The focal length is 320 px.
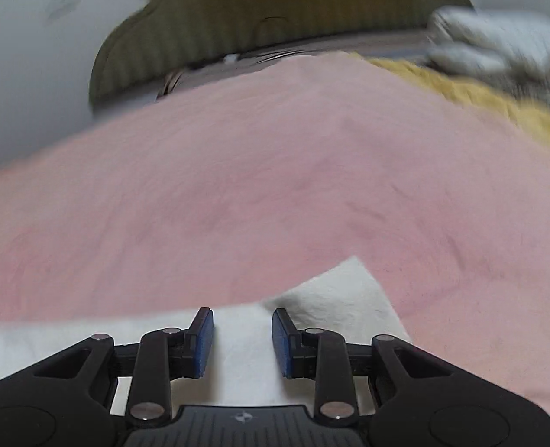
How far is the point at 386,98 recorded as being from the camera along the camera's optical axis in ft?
1.218

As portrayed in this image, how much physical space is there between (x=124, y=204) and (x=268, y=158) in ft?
0.470

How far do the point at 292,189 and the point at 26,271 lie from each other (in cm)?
25.6

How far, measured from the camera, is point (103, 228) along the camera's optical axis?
258 millimetres

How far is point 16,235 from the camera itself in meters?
0.294

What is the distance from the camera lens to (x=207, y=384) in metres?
0.118

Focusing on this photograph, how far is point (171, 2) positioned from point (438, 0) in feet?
3.785

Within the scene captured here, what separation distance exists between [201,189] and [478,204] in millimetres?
223

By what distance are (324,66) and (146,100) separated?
3.085 feet

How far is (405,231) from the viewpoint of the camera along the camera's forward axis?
190 millimetres

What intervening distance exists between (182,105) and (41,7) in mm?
1138

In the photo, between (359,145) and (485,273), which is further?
(359,145)

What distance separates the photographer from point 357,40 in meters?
1.046

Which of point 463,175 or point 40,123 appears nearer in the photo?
point 463,175

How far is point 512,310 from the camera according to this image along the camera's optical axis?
13.0 cm

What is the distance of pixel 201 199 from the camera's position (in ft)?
0.854

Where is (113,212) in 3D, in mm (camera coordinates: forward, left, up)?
(277, 151, 12)

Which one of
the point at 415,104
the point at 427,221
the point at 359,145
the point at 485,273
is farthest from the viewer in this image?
the point at 415,104

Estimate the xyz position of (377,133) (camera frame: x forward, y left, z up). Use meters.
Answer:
(0.300, -0.102, 0.090)

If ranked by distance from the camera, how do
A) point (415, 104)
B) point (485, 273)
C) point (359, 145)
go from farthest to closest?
point (415, 104)
point (359, 145)
point (485, 273)

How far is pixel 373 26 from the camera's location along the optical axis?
1146mm

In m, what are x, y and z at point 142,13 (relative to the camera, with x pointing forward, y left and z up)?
(0.980, 0.488, 0.826)

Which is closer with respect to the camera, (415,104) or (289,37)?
(415,104)
